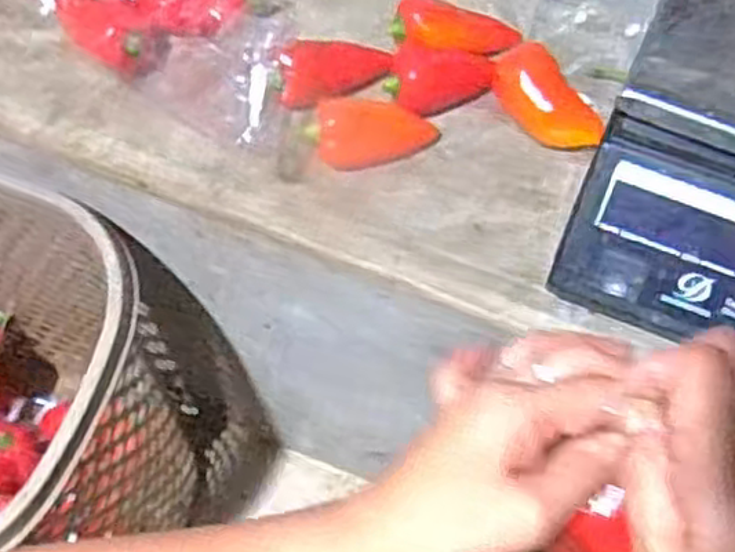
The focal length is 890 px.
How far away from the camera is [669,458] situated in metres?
0.277

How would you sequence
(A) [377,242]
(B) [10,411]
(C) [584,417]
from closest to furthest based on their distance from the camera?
(C) [584,417] < (A) [377,242] < (B) [10,411]

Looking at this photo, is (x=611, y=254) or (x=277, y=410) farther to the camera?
(x=277, y=410)

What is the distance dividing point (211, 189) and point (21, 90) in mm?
183

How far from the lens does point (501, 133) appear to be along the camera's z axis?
647 mm

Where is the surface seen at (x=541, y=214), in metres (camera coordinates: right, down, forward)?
(0.121, -0.041, 0.611)

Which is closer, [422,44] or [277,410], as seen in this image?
[422,44]

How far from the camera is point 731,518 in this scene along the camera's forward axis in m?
0.259

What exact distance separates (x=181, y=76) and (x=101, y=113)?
0.219 ft

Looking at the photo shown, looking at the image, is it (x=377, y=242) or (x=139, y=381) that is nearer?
(x=377, y=242)

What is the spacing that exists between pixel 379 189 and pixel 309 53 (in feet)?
0.360

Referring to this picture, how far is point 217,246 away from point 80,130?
0.401 feet

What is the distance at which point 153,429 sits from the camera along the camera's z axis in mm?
778

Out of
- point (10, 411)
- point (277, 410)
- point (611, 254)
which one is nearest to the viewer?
point (611, 254)

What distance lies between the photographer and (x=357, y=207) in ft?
2.042

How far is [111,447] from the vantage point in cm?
68.3

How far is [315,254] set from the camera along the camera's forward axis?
61.7 centimetres

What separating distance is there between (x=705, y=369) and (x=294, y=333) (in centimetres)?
50.1

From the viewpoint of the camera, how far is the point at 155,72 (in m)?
0.665

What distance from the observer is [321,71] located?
653 millimetres

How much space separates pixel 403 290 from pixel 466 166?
0.363ft

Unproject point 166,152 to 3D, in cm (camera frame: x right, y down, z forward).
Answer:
(-14.2, -8.6, 65.4)

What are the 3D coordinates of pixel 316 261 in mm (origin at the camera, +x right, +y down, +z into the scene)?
(-34, -9, 621)
